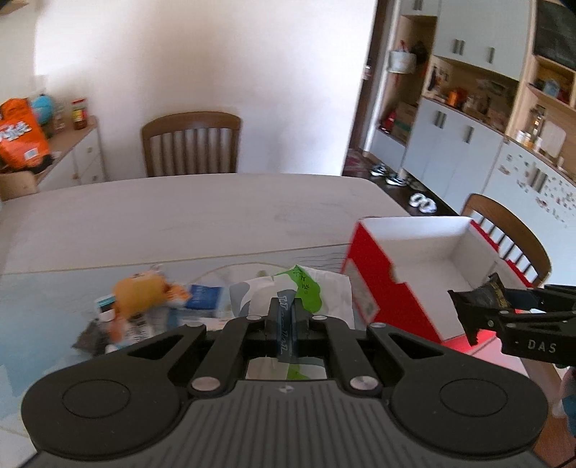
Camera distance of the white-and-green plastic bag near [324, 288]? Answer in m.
0.176 m.
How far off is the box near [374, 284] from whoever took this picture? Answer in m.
Estimated at 0.343 m.
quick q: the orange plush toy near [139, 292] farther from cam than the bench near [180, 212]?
no
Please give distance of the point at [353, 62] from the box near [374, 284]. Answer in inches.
The distance is about 47.1 in.
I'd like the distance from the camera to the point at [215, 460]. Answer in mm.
35 mm or so.
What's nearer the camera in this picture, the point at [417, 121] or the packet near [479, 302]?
The nearer one is the packet near [479, 302].
